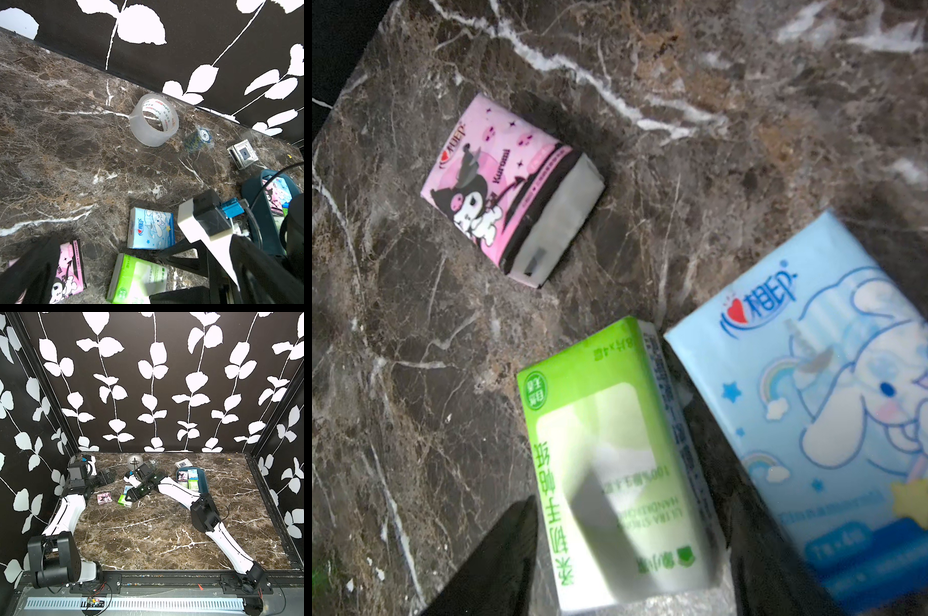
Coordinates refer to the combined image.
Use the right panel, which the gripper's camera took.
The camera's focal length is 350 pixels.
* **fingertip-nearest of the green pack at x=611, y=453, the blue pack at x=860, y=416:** the green pack
